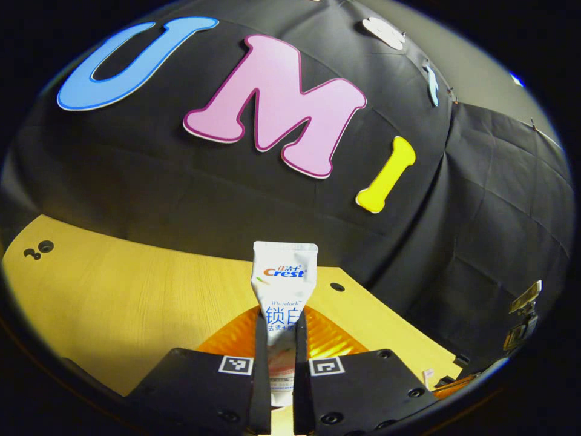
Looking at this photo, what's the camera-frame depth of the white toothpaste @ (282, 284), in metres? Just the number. 0.122
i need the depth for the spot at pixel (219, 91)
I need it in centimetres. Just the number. 26.5
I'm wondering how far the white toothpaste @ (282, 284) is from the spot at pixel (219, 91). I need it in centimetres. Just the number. 36.6
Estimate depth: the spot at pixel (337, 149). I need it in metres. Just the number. 0.445
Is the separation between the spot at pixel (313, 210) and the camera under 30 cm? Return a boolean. false
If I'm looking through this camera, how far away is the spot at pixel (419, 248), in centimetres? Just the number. 76.1
